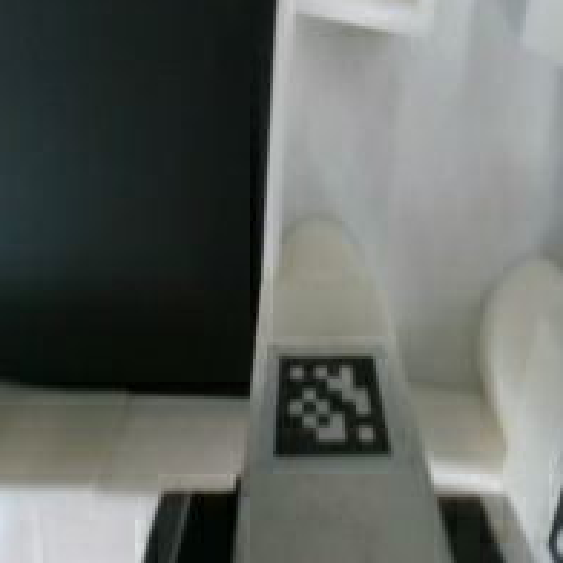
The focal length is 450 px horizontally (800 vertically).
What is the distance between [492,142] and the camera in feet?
0.43

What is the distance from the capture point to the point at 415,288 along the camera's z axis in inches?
5.63

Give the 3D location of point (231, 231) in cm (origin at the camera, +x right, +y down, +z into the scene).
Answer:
(-1.6, -0.9, 14.1)

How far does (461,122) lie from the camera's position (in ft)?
0.43

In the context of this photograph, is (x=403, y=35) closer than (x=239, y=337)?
Yes

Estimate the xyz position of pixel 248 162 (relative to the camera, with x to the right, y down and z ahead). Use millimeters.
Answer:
(-10, -20, 136)

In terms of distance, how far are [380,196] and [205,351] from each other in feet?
0.21

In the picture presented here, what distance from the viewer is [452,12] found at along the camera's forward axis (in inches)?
4.92

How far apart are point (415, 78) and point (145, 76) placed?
0.08 m

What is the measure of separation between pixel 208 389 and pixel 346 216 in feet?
0.18

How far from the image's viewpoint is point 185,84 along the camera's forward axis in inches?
5.19

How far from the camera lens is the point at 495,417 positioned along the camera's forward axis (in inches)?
5.16

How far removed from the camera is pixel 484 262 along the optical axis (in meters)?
0.14

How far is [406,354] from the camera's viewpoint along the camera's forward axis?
0.482 ft

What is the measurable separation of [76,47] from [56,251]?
0.119 ft

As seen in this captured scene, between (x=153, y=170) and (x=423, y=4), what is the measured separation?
0.08 meters

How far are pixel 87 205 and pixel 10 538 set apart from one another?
0.06 m

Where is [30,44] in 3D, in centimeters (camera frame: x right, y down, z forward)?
(-7.0, -3.7, 13.1)

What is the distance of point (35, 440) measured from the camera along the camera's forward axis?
0.14 meters

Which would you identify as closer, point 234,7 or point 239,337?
point 234,7
